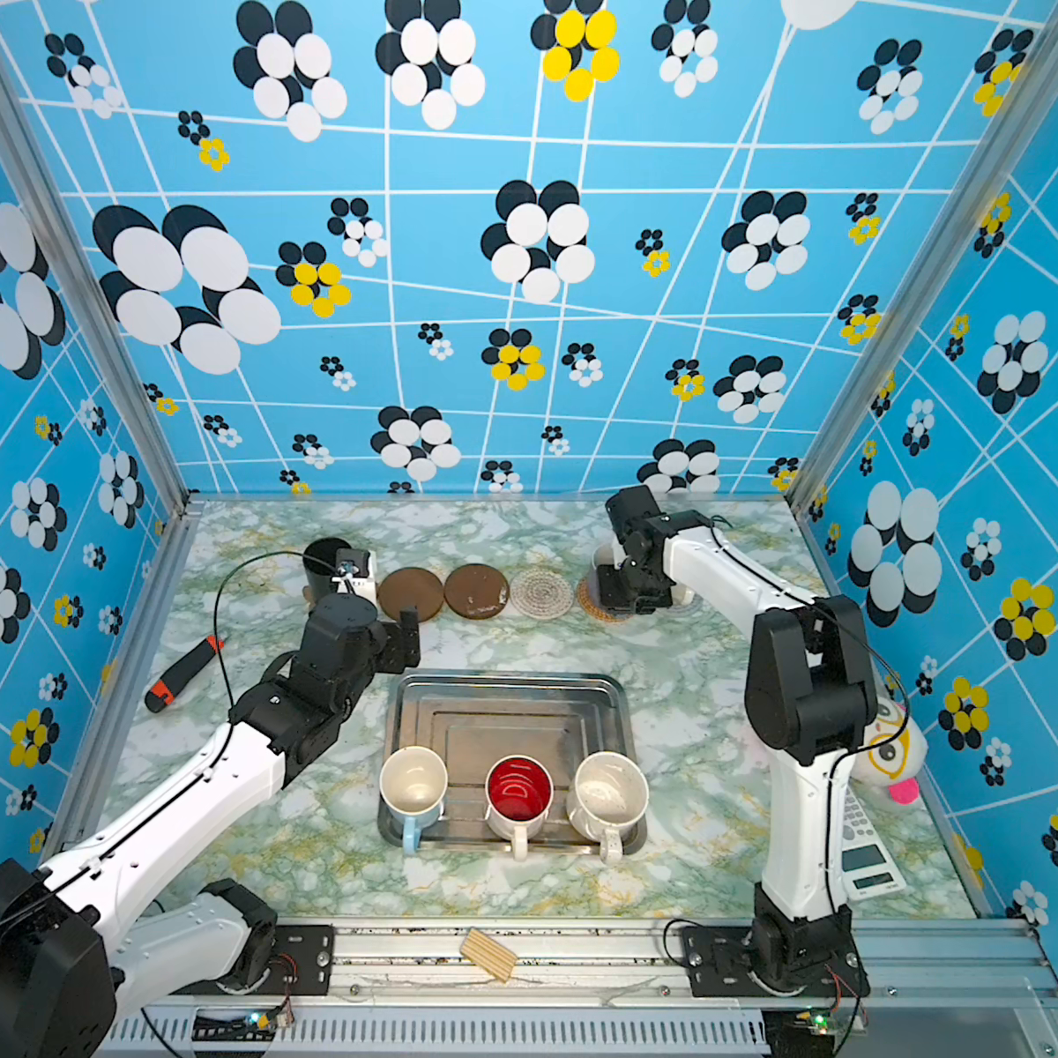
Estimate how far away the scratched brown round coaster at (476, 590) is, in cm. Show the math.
Physical size ≈ 10.7 cm
Edges: (444, 590), (509, 590)
Size in the image = 509 - 444 = 65 px
Focal length ≈ 650 px
Distance = focal length × physical size / size in the image = 650 × 10.7 / 65 = 107.0 cm
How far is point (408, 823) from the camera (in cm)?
76.2
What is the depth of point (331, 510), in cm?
121.5
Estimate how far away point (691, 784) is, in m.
0.888
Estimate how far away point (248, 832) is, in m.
0.851
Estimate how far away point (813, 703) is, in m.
0.564
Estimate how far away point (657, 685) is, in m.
0.981
